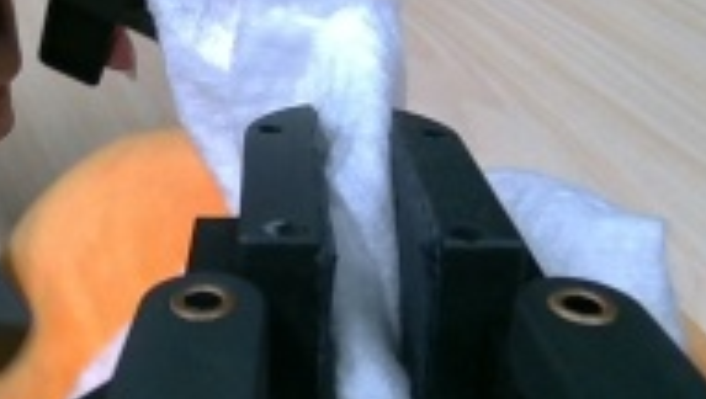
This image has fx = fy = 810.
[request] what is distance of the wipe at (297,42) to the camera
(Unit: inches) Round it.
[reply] around 5 inches
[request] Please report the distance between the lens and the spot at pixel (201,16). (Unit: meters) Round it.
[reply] around 0.13 meters
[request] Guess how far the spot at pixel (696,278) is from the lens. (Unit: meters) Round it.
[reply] around 0.25 meters
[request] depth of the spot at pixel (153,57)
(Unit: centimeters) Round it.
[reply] around 35 centimeters
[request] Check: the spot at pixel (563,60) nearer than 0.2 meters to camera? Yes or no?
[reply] no
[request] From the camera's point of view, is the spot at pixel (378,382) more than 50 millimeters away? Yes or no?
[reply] yes
